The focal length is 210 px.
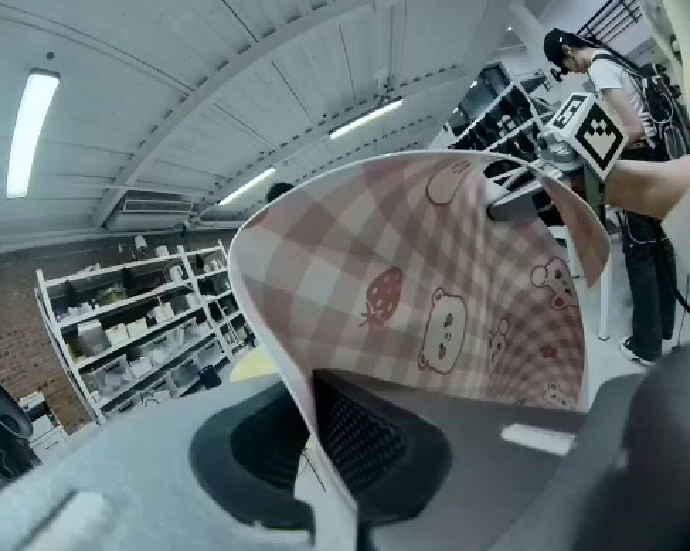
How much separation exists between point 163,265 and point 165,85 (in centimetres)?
256.8

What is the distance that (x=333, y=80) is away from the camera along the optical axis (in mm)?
1965

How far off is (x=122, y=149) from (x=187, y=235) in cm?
247.0

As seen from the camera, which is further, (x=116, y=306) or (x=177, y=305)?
(x=177, y=305)

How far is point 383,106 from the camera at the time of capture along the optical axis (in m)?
2.453

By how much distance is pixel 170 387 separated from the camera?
1802 mm

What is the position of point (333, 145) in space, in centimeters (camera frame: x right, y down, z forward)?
(-15.8, -260.5, 384.7)

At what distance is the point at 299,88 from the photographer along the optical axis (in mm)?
1891

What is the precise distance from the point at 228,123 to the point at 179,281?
226.2 cm

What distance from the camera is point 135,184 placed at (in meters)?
1.703

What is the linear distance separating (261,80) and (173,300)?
2935 millimetres

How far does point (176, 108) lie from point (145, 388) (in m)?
2.906

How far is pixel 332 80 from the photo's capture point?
6.411 ft

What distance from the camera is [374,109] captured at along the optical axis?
8.141 ft

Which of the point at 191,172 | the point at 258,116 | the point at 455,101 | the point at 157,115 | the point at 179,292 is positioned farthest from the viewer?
the point at 455,101

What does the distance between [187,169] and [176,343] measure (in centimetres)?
239.8

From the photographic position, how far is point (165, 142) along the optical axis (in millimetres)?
1375

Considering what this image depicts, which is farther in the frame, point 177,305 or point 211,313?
point 211,313

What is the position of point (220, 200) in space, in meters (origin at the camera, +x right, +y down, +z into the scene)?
(-2.071, -1.274, 3.066)

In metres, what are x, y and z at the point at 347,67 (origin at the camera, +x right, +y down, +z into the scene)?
(0.134, -2.347, 1.822)

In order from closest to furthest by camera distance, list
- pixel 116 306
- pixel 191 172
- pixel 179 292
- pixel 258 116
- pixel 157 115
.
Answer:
1. pixel 157 115
2. pixel 116 306
3. pixel 258 116
4. pixel 191 172
5. pixel 179 292

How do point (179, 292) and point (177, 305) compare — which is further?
point (179, 292)

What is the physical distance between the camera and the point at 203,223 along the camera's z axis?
3588 millimetres
